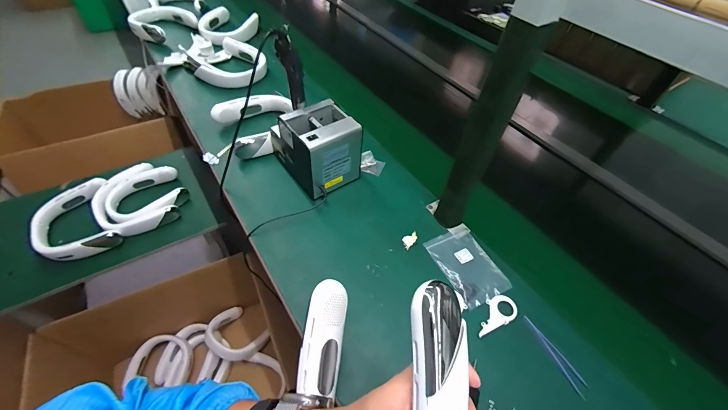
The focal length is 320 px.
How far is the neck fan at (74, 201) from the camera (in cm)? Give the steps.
Edges: (39, 254), (115, 232)
Actual size ≈ 22.2 cm
Size in pixels = √((115 − 39)² + (254 − 232)²) = 79 px
Depth = focal length × actual size ÷ size in pixels = 320 × 22.2 ÷ 79 = 89.9 cm
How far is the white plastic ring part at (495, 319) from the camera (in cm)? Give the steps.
Edges: (478, 334), (517, 313)
Actual size ≈ 7.7 cm
Size in pixels = √((517 − 478)² + (334 − 313)²) = 44 px
Depth = focal length × actual size ÷ size in pixels = 320 × 7.7 ÷ 44 = 56.0 cm
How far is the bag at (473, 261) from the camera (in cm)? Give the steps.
Edges: (447, 232), (490, 299)
Actual size ≈ 15.2 cm
Size in pixels = √((490 − 447)² + (299 − 232)²) = 80 px
Depth = focal length × actual size ÷ size in pixels = 320 × 15.2 ÷ 80 = 60.8 cm
